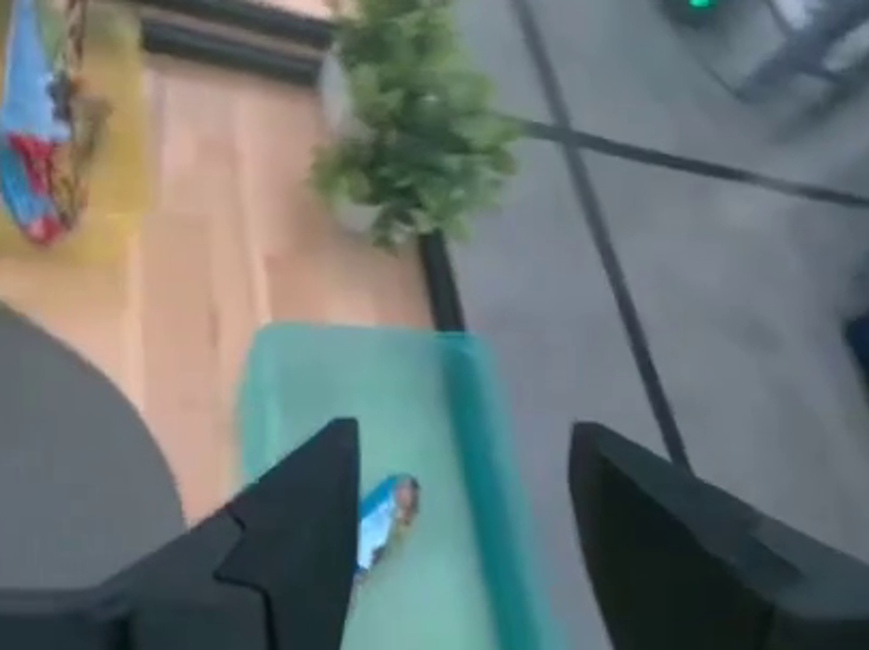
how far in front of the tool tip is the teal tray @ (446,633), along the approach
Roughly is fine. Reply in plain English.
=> The fingertips would draw level with the teal tray @ (446,633) after a forward move of 29 centimetres.
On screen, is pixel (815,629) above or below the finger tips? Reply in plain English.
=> In the frame, pixel (815,629) is below the finger tips.
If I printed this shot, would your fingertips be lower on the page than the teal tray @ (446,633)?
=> No.
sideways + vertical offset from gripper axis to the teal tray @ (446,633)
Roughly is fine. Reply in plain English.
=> To line the gripper up with the teal tray @ (446,633) in its own frame, it should move 2 centimetres right and 30 centimetres down.
